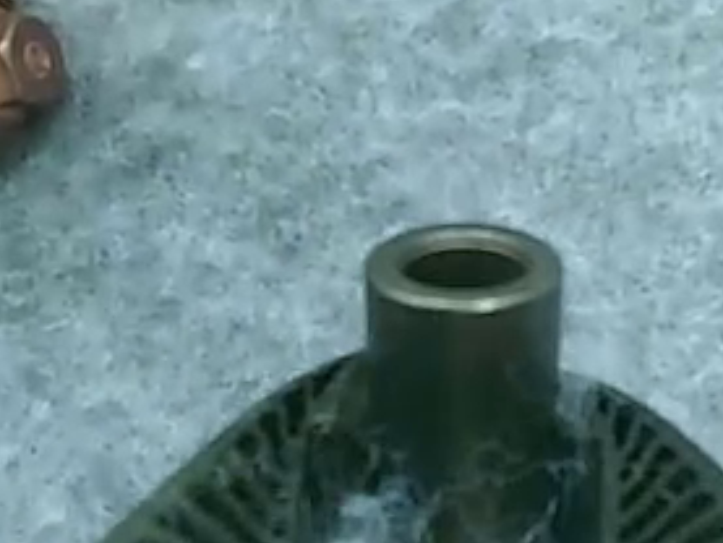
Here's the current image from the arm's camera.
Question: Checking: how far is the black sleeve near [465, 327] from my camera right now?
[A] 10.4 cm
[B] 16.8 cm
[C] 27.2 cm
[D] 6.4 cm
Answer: [A] 10.4 cm

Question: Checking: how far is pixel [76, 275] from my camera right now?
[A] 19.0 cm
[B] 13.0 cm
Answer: [A] 19.0 cm

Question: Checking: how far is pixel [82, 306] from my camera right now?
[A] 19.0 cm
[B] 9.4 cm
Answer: [A] 19.0 cm

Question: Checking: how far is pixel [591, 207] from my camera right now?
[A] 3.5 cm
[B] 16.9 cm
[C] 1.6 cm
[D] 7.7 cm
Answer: [B] 16.9 cm

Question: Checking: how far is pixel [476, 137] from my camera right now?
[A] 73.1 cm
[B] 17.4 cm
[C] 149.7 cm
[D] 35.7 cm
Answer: [B] 17.4 cm

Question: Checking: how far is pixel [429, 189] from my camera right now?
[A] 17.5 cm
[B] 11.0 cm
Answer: [A] 17.5 cm

